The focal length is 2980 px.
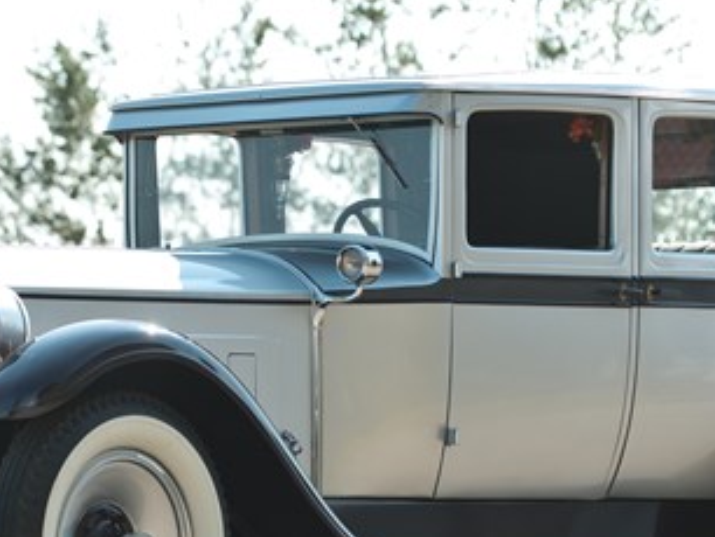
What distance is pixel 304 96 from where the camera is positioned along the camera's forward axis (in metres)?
11.2

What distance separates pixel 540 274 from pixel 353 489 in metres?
1.05

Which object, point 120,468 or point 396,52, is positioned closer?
point 120,468

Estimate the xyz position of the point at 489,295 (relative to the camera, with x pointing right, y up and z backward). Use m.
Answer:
(0.47, -0.10, -10.64)

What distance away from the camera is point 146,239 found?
1166 cm

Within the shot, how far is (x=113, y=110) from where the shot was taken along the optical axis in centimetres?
1198

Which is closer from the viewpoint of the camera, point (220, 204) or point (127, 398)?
point (127, 398)

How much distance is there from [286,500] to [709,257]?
230cm

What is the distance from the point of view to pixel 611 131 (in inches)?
436

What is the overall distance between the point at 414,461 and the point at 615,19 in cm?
2383

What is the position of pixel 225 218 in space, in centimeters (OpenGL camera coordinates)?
(-51, 19, -1142)

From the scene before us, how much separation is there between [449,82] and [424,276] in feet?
2.39

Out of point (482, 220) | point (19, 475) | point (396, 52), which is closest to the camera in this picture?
point (19, 475)

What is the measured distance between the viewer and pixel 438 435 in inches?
417

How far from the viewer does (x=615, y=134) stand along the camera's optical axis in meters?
11.1

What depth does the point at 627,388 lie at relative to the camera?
11053mm

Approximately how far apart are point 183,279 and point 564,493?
1.77 m

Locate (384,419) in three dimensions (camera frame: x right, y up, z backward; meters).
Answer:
(0.09, -0.53, -10.48)

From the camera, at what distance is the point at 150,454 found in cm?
935

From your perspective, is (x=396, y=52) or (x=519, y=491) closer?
(x=519, y=491)

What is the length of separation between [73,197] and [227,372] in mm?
24755

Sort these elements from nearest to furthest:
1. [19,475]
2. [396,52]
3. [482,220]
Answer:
[19,475] → [482,220] → [396,52]

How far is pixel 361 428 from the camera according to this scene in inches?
411
